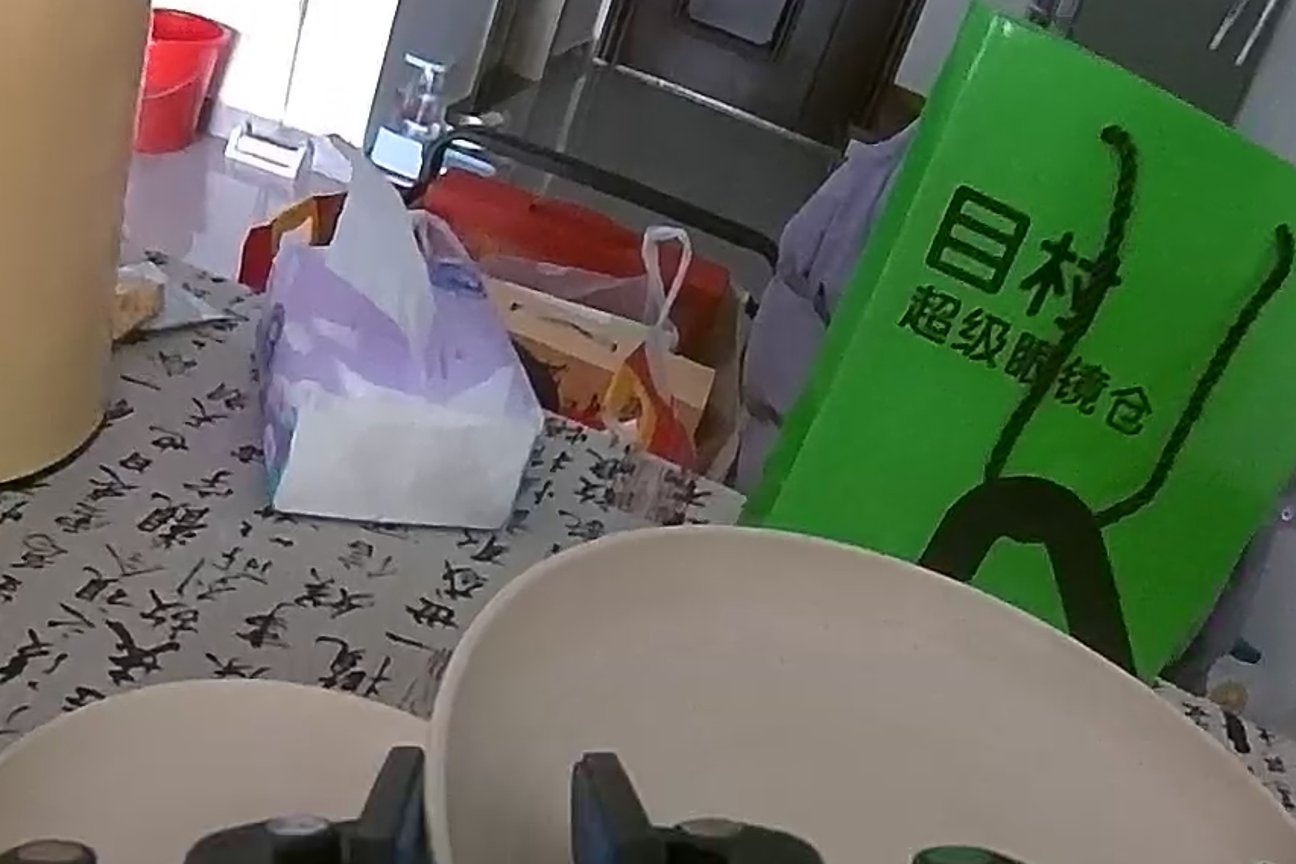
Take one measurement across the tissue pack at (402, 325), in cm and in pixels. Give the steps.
Physical size ≈ 13.6 cm
Edge pixels: (392, 526), (409, 209)
Apparent size = √((409 − 392)² + (526 − 209)²) = 317 px
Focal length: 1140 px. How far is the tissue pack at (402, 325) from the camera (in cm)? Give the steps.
Depth = focal length × physical size ÷ apparent size = 1140 × 13.6 ÷ 317 = 48.9 cm
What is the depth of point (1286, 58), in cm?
225.4
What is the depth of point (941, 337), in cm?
38.2
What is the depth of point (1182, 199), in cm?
33.0
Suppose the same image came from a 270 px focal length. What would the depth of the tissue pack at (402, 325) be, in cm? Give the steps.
Depth = focal length × physical size ÷ apparent size = 270 × 13.6 ÷ 317 = 11.6 cm
